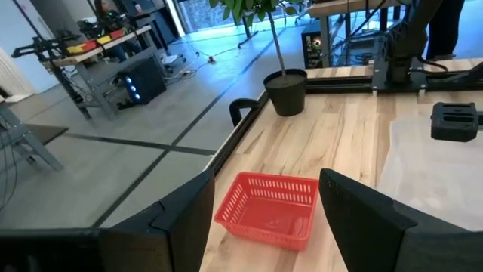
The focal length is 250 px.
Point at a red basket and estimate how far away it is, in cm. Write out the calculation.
Pixel: (266, 211)
Opposite edges: (259, 241), (272, 175)
Apparent size = √((272 - 259)² + (241 - 175)²) = 67 px
True size ≈ 11.5 cm
Distance = focal length · true size / apparent size = 250 · 11.5 / 67 = 42.9 cm
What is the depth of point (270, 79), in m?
0.71
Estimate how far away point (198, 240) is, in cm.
8.2
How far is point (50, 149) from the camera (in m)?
3.02
